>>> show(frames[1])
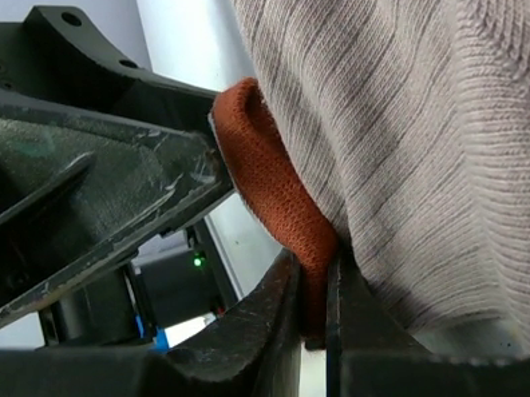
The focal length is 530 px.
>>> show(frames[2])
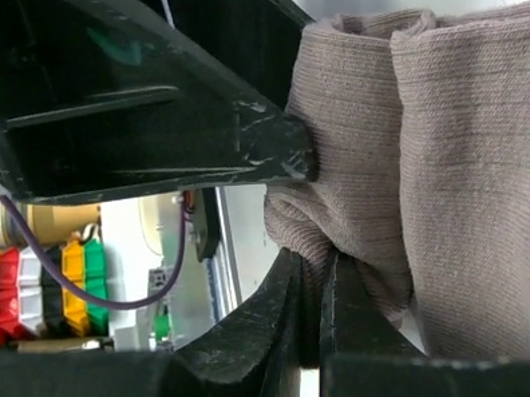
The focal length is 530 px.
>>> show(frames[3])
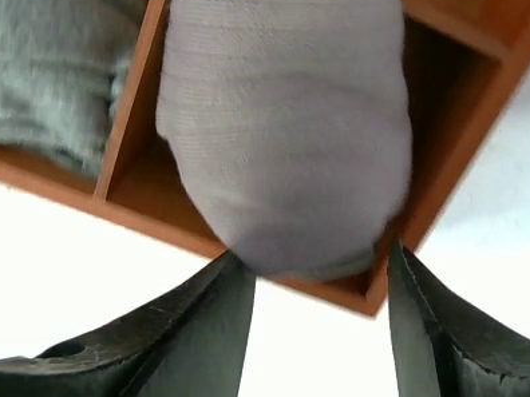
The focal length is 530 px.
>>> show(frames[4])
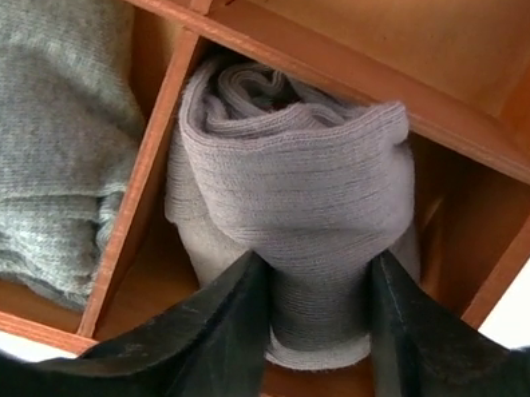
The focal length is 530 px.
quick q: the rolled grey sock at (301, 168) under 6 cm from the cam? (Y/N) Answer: N.
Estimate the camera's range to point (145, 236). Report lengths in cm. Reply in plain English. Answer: About 16.9 cm.
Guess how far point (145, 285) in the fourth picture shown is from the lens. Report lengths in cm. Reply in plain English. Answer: It's 16.2 cm away.
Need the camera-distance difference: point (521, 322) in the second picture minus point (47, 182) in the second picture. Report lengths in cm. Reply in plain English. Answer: My estimate is -6.4 cm.
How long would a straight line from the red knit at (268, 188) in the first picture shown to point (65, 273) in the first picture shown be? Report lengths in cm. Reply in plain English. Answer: Just about 6.0 cm.
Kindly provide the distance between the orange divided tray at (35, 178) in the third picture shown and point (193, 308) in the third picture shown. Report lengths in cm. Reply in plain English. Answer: It's about 8.4 cm.
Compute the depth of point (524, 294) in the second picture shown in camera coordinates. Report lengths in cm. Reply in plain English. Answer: 8.6 cm, roughly.
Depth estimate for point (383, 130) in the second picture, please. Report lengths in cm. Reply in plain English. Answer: 11.3 cm or so.
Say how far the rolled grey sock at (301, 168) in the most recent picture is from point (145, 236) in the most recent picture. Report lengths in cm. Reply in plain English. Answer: The distance is about 7.8 cm.
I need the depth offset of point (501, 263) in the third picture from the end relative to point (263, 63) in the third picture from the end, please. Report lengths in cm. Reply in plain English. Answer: Roughly -7.3 cm.
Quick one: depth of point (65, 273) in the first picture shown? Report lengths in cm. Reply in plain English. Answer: Looks like 14.8 cm.
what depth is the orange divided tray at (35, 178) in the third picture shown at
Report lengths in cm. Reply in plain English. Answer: Maybe 15.8 cm.
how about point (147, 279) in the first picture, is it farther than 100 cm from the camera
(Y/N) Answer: N.
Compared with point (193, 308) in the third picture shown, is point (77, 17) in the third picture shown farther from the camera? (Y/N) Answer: Y.
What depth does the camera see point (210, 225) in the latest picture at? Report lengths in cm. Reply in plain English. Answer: Close to 13.1 cm.
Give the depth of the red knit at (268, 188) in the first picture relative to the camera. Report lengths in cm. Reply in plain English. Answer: Roughly 13.0 cm.
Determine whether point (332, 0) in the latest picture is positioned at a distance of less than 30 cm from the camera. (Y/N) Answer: Y.
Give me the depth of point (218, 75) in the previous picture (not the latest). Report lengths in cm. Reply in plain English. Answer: Somewhere near 11.9 cm.
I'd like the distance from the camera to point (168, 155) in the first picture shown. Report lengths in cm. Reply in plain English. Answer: Its depth is about 12.8 cm.
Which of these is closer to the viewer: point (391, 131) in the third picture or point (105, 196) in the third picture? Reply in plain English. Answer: Going with point (391, 131) in the third picture.
